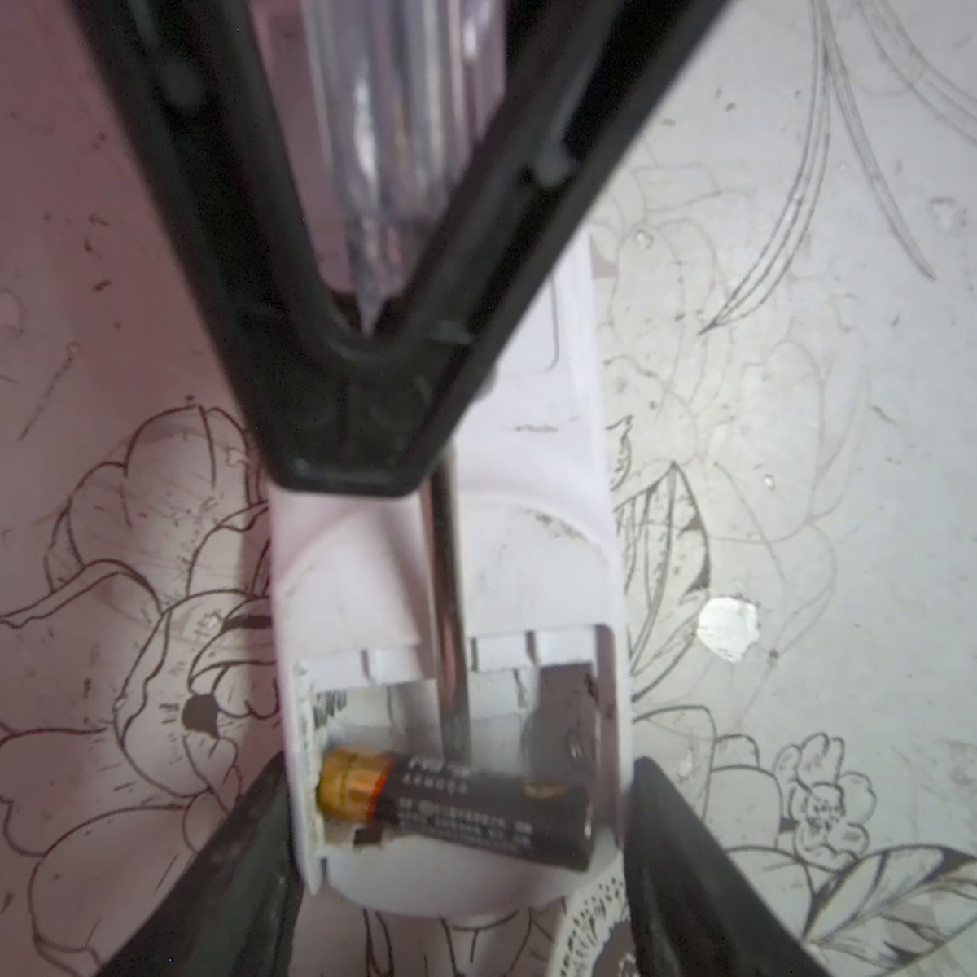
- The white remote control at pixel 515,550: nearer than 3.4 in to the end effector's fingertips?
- Yes
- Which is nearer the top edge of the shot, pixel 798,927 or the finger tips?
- The finger tips
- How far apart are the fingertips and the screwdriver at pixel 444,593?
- 1.5 in
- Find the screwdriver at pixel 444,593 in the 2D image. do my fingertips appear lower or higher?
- Lower
